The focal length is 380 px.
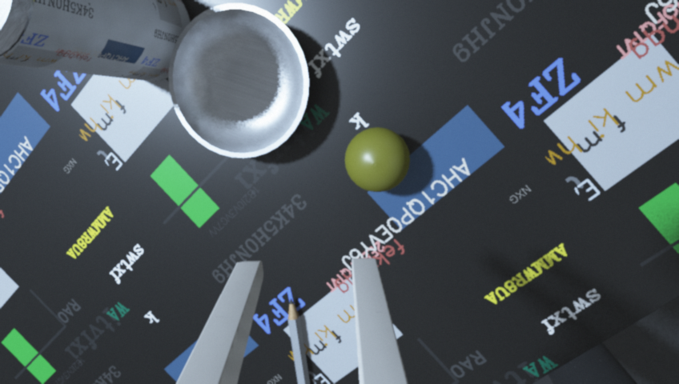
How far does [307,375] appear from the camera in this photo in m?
0.295

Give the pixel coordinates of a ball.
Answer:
[377, 159]

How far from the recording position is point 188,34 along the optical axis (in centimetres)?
23.6

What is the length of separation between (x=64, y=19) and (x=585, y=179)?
293 mm

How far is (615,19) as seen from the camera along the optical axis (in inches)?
8.52

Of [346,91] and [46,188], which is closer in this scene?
[346,91]

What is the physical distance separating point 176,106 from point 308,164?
0.309ft

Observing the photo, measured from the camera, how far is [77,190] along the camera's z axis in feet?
0.993

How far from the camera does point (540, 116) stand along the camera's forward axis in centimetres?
23.4

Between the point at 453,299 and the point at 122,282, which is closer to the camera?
the point at 453,299

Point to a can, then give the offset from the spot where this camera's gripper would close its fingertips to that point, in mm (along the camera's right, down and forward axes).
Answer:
[92, 36], offset (-110, -98, 68)

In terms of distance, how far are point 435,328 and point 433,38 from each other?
0.657ft

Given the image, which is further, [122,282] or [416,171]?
[122,282]

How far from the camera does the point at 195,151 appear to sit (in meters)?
0.278

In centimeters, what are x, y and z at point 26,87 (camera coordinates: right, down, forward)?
(-24.2, -8.1, 29.1)

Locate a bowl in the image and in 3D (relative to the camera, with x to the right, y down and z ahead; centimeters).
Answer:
(239, 80), at (-6.9, -7.6, 25.7)

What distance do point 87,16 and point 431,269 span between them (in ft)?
0.805

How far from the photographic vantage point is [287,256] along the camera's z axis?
0.930ft

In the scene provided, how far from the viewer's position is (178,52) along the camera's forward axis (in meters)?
0.239

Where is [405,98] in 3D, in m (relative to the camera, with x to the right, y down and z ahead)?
(0.043, -0.061, 0.245)
